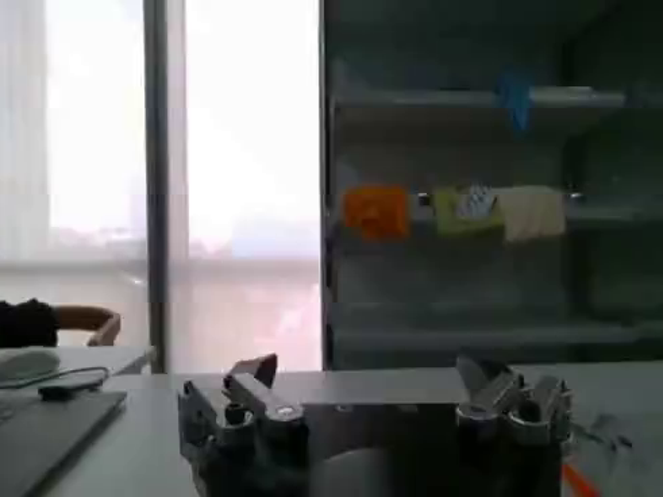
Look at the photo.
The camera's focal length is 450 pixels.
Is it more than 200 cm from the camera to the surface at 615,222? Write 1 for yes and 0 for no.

0

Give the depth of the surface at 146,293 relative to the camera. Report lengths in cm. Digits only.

185.5

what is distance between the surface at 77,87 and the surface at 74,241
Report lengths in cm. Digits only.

63.5

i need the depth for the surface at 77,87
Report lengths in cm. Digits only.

185.8

